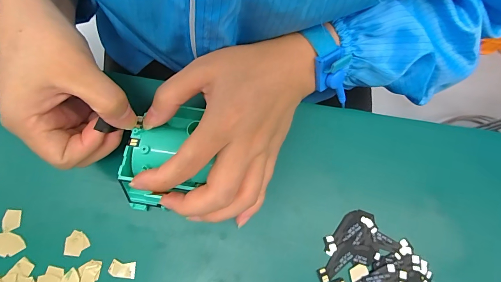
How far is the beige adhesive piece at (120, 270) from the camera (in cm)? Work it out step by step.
Opposite edges: (108, 267), (135, 271)
Actual size: about 2.1 cm
Size in the image = sqrt((135 - 108)^2 + (271 - 267)^2) = 27 px
Focal length: about 300 px
Distance = focal length * actual size / size in the image = 300 * 2.1 / 27 = 23.3 cm
